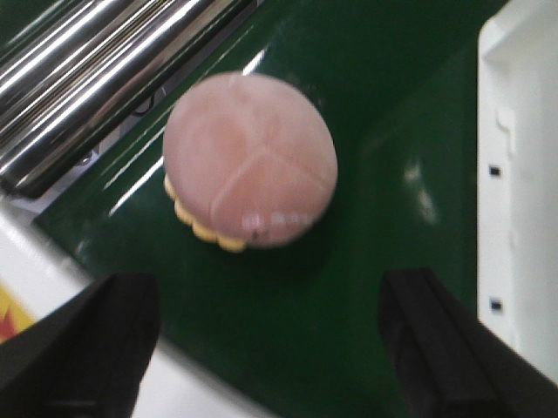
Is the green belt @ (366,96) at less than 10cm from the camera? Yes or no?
No.

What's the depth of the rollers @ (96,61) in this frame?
Roughly 29.3cm.

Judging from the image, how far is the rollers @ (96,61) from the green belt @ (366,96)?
Roughly 18.3cm.

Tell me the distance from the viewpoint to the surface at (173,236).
Roughly 26.1cm.

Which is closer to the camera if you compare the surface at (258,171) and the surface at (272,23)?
The surface at (258,171).

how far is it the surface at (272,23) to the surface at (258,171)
Roughly 14.4cm.

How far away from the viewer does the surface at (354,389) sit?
Roughly 24.6cm.

